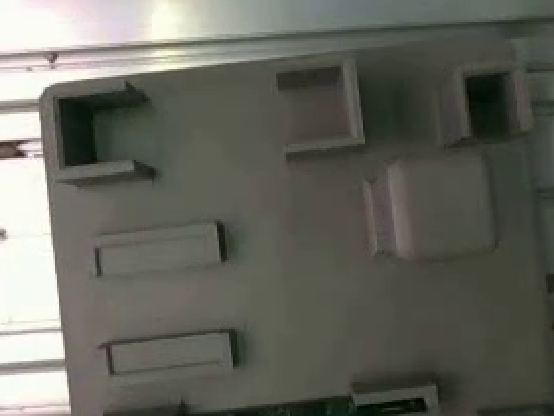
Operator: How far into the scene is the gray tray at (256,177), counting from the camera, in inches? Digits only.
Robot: 14.1
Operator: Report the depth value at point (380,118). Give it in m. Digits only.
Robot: 0.360
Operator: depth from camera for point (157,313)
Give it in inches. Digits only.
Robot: 14.1
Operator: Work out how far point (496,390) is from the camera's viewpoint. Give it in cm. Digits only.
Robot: 35.7
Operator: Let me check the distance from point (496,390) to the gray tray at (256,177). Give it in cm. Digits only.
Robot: 14.3
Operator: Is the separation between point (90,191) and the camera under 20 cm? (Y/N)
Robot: N
